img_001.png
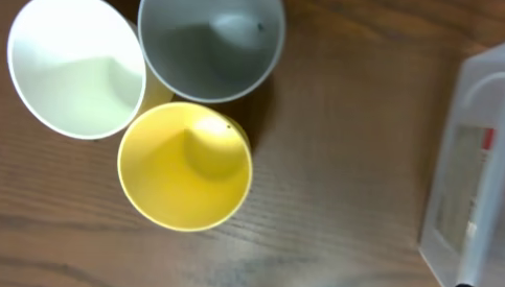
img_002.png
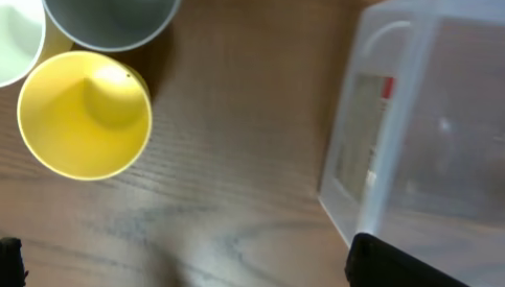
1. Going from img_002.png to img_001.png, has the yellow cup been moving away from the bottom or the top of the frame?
The top
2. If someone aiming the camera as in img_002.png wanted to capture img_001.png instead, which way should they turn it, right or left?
Left
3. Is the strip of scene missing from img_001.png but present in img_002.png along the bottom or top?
Bottom
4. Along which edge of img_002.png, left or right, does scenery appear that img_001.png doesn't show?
Right
